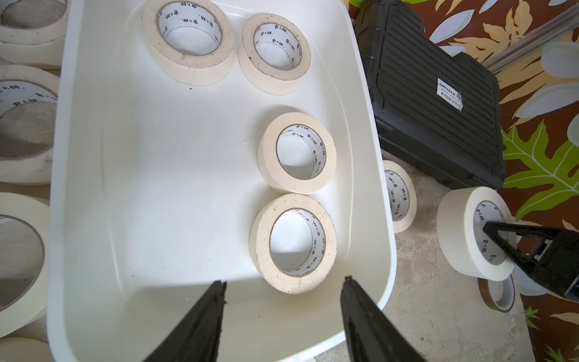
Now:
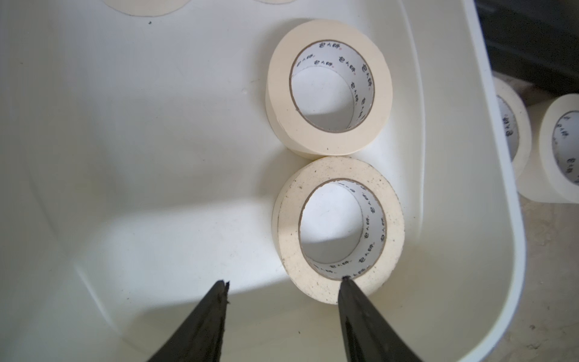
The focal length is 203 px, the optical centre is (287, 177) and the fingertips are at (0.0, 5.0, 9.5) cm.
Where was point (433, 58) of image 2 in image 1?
[358, 147]
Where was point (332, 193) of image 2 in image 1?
[293, 220]
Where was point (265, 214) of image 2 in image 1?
[246, 228]
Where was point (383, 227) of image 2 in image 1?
[323, 244]
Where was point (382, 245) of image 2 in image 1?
[321, 256]
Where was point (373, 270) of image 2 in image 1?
[314, 272]
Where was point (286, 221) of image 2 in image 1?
[262, 229]
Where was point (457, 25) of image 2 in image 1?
[368, 134]
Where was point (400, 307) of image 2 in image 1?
[330, 301]
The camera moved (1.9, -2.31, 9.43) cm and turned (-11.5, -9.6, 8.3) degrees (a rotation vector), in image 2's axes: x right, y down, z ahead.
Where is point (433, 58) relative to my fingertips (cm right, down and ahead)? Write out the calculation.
Match in image 1: (358, 147)
Lens distortion: small
Without the rotation = (358, 147) rotated by (11.5, 9.6, -8.3) degrees = (396, 85)
Parallax in x = 396 - 433 = -37 px
Pixels from centre = 396 - 287 = 109 px
Depth = (focal length · move right - pixels from centre · move ahead) / parallax = (203 · 1.9 - 109 · 9.43) / (-37) = (385.7 - 1027.87) / (-37) = -642.17 / (-37) = 17.4 cm
Right of the camera ≈ 12.6 cm
Down from the camera ≈ -9.6 cm
From the fingertips = (right, down, depth) - fingertips = (12.6, -9.6, 17.4) - (0.0, 5.0, 9.5) = (12.6, -14.6, 7.9) cm
Between the fingers? no
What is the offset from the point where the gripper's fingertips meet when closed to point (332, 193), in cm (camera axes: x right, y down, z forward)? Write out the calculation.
Match in image 1: (293, 220)
Lens distortion: small, but non-square pixels can throw off triangulation
Estimated depth ≈ 21.2 cm
Right of the camera ≈ 4.7 cm
Down from the camera ≈ 1.5 cm
From the fingertips = (right, down, depth) - fingertips = (4.7, 1.5, 21.2) - (0.0, 5.0, 9.5) = (4.7, -3.5, 11.7) cm
Between the fingers? no
